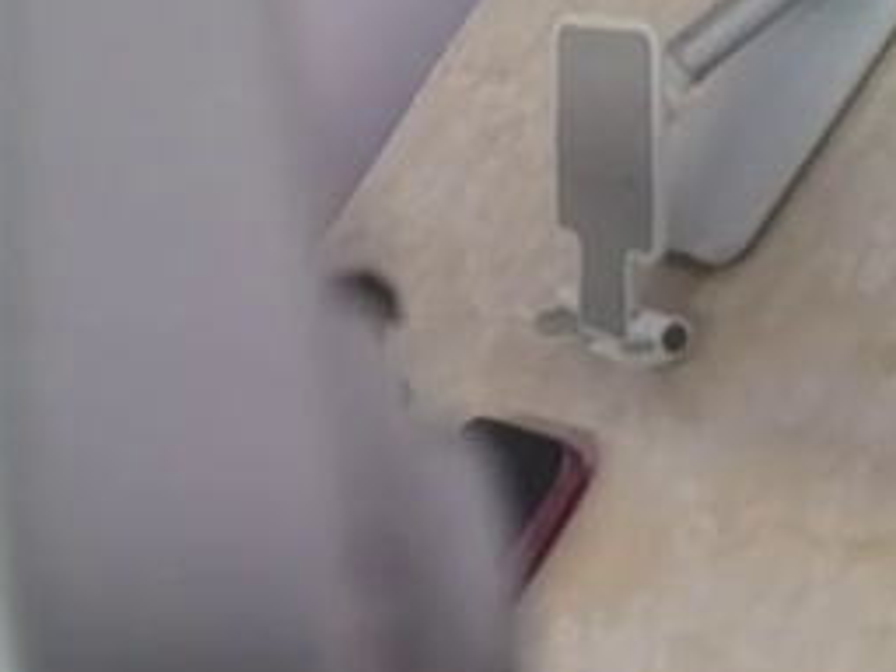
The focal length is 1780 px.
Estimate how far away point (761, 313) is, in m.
0.490
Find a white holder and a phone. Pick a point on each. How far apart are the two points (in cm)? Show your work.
White holder: pixel (768, 57), depth ≈ 53.3 cm
Phone: pixel (544, 467), depth ≈ 51.6 cm
Offset across the image ≈ 14.8 cm
Depth offset = 53.3 - 51.6 = 1.7 cm
Straight-line distance = √(offset across the image² + depth offset²) = √(14.8² + 1.7²) = 14.9 cm
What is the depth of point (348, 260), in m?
0.740
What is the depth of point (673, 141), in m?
0.553
